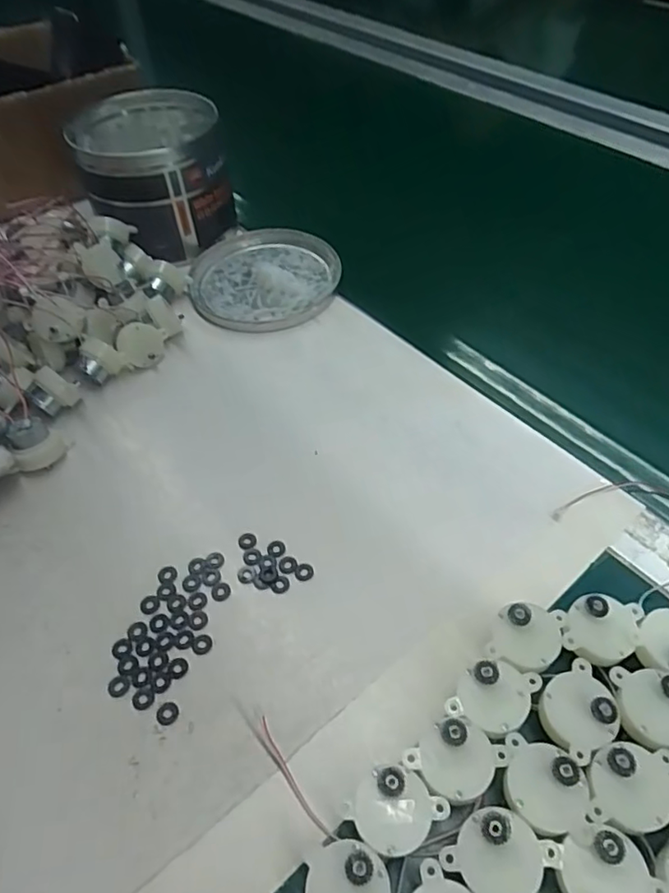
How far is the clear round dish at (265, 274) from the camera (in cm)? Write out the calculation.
Opposite edges: (190, 280), (341, 280)
True span ~ 13.3 cm
Apparent span = 341 - 190 = 151 px
Focal length ~ 580 px
Depth = focal length * true span / apparent span = 580 * 13.3 / 151 = 51.1 cm
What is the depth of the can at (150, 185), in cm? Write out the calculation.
Opposite edges: (66, 144), (224, 144)
True span ~ 14.5 cm
Apparent span = 224 - 66 = 158 px
Depth = focal length * true span / apparent span = 580 * 14.5 / 158 = 53.2 cm
